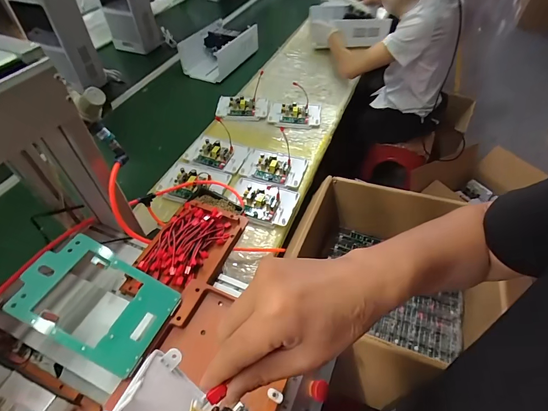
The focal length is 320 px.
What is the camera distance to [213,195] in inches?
33.37

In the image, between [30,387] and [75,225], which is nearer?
[30,387]

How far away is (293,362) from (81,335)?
0.452 metres

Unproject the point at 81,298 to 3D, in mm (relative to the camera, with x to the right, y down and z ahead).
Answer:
(-335, 163, 556)

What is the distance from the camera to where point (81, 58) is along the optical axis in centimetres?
120.4

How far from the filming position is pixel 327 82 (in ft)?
4.241

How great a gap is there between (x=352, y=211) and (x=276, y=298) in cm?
77.4

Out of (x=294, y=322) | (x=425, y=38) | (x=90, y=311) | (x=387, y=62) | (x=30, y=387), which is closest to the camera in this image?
(x=294, y=322)

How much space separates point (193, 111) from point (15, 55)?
119.2cm

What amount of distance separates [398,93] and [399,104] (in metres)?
0.056

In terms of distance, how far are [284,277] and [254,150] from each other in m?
0.793

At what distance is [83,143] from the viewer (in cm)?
49.1

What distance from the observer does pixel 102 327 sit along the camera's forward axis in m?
0.504

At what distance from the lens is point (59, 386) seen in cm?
45.9

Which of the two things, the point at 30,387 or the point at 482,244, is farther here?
the point at 30,387

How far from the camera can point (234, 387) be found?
0.219 m

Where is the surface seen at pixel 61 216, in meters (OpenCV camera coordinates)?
(-0.424, 0.023, 0.637)

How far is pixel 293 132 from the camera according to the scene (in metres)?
1.091

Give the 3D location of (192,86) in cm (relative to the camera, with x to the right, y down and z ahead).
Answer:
(-36.8, -53.9, 144.5)

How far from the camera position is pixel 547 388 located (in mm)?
217

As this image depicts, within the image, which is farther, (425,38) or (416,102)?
(416,102)

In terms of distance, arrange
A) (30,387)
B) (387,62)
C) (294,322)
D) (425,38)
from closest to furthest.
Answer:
(294,322) → (30,387) → (425,38) → (387,62)

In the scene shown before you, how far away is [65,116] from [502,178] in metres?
1.858
